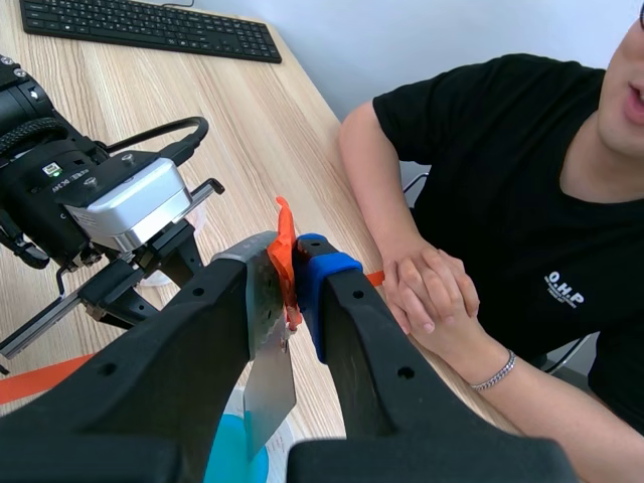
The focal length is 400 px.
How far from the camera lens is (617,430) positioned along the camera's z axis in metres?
0.453

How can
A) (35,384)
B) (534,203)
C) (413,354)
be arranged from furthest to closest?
(534,203) > (35,384) > (413,354)

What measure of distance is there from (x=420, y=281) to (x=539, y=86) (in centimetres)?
30.6

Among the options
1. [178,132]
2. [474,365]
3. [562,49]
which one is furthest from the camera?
[562,49]

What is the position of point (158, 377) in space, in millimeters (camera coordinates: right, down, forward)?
(-29, 24, 67)

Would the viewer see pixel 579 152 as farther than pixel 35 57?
No

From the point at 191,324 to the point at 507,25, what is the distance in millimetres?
897

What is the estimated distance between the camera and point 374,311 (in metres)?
0.084

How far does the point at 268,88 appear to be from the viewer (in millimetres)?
715

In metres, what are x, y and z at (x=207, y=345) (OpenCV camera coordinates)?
(-0.026, 0.023, 0.084)

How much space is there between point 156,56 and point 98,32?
3.41 inches

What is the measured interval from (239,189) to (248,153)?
7.8cm

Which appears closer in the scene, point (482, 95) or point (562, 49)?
point (482, 95)

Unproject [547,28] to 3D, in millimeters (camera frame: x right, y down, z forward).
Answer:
(425, -406, 749)

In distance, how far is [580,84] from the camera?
489 millimetres

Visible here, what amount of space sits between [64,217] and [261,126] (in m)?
0.464

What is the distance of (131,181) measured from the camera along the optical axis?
170 mm

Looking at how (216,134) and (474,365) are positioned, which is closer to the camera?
(474,365)

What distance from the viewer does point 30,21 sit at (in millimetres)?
561

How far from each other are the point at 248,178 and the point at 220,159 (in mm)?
48

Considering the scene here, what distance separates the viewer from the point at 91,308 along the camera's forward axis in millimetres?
225

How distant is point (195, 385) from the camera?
8.1cm

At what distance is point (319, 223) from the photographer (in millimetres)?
564
